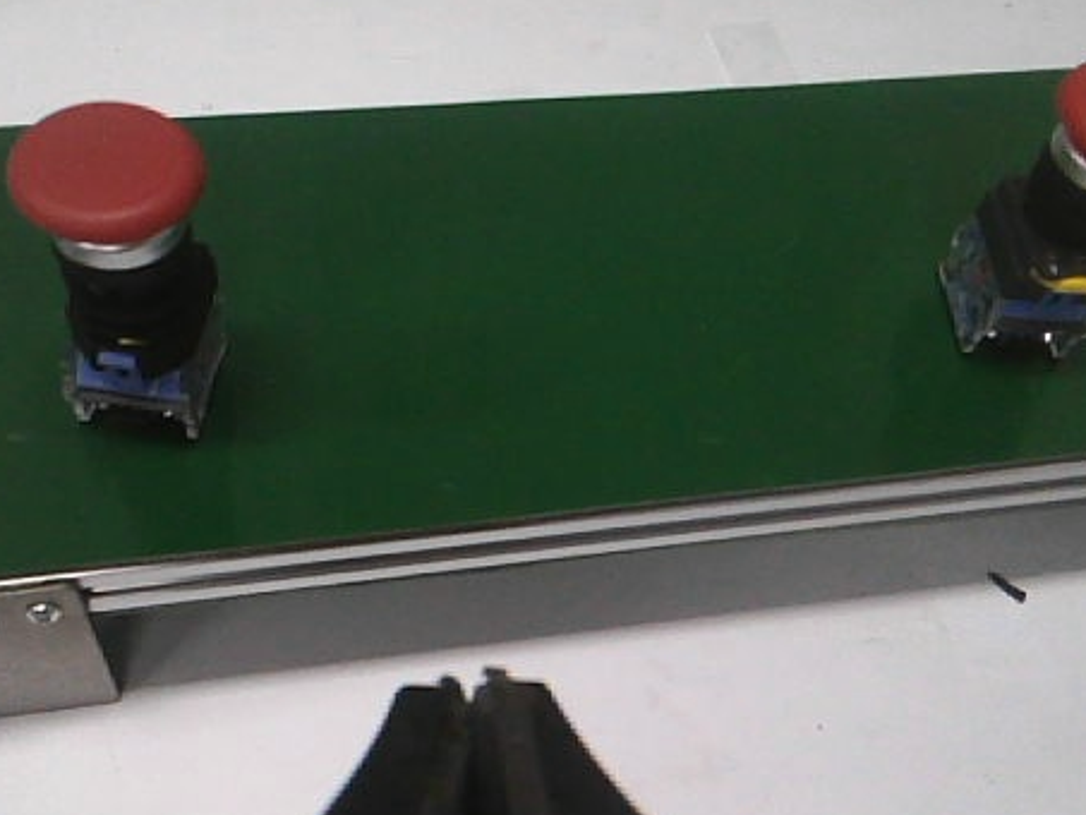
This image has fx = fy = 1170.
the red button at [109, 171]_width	38mm.
